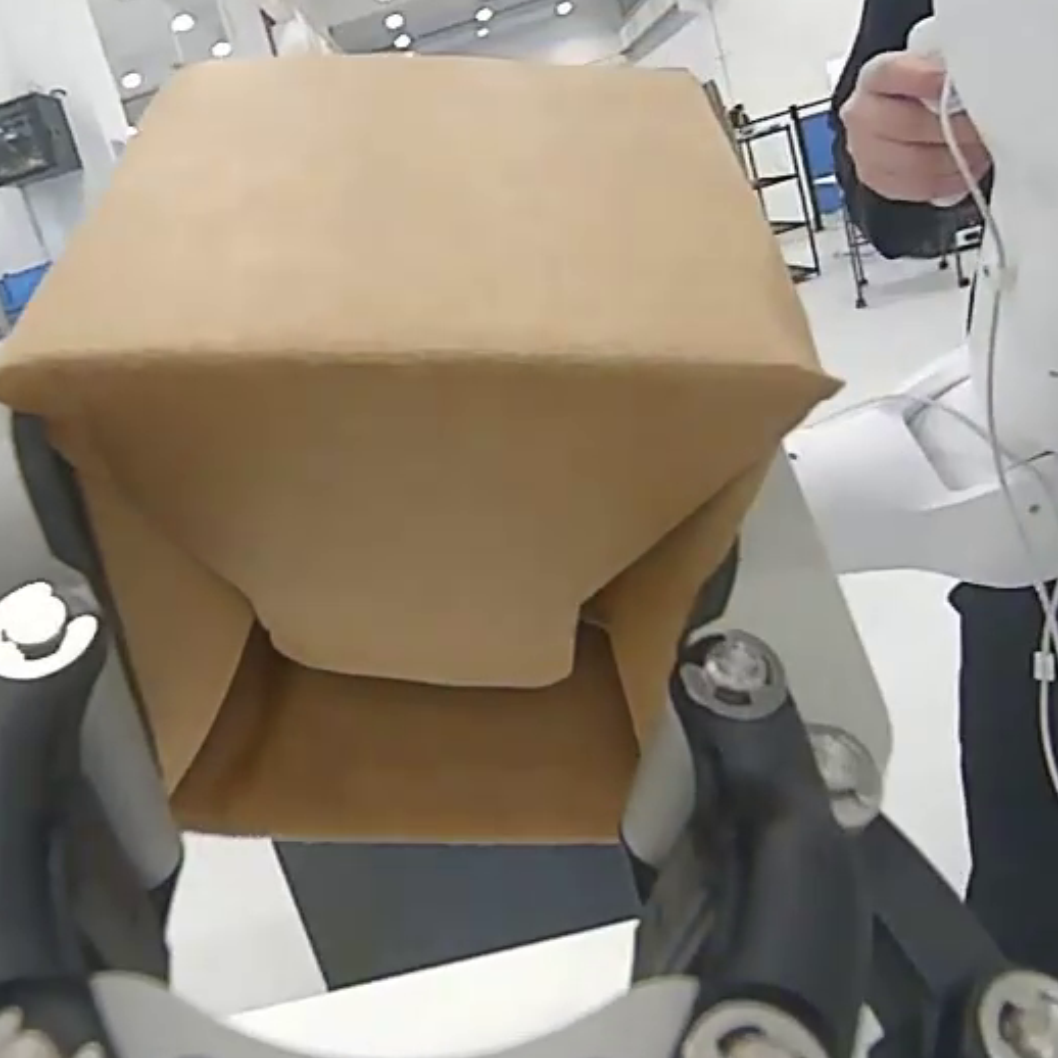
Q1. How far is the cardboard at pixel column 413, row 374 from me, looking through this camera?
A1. approximately 9.4 cm

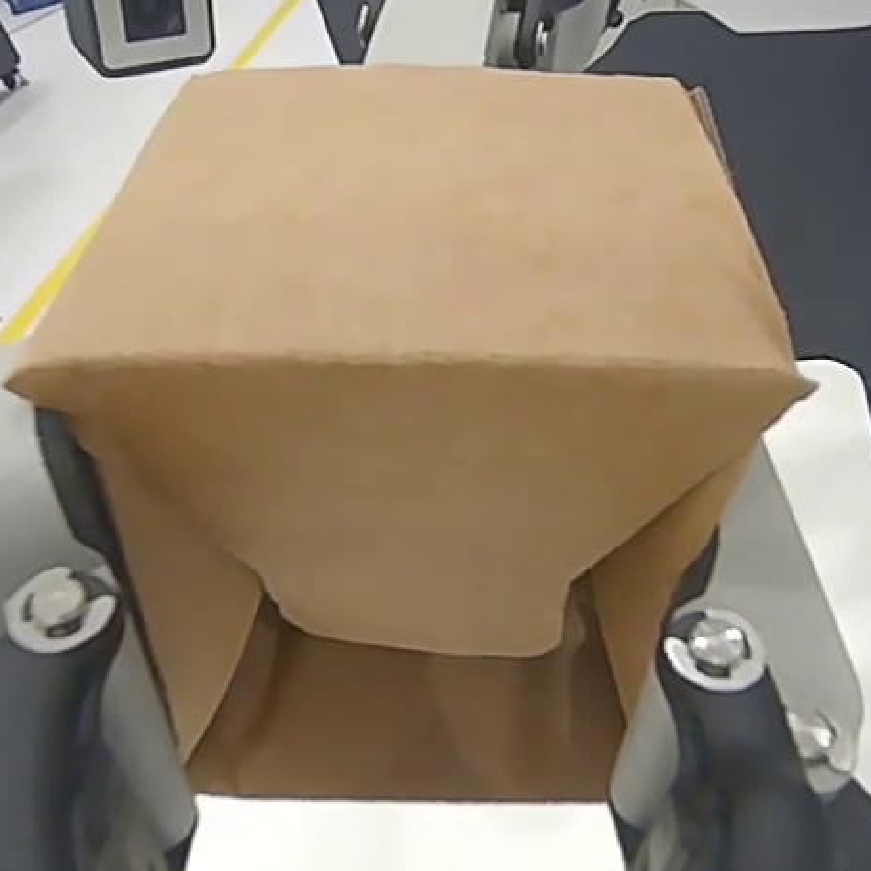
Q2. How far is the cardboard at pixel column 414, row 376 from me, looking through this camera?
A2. approximately 9.3 cm

